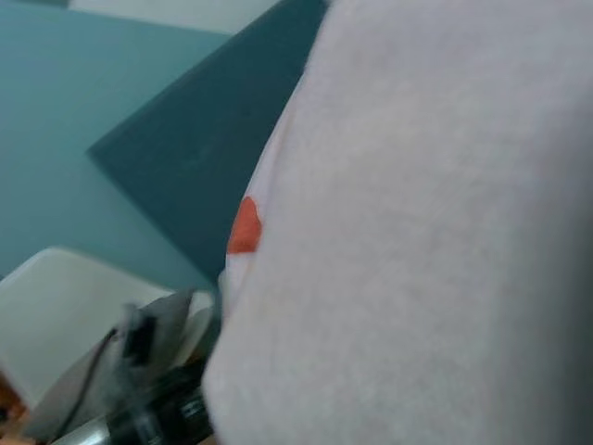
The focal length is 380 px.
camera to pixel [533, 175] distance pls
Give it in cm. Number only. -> 7.6
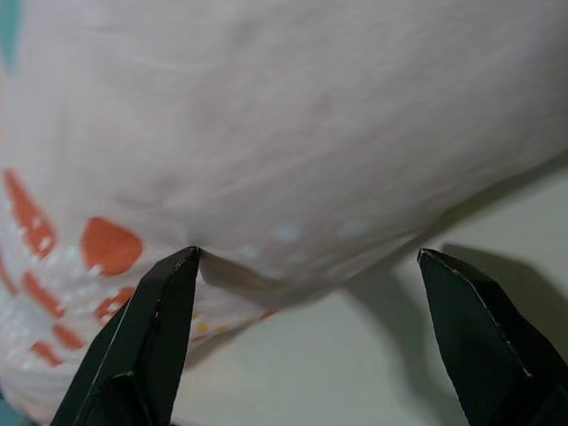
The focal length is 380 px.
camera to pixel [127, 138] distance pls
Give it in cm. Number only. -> 8.3
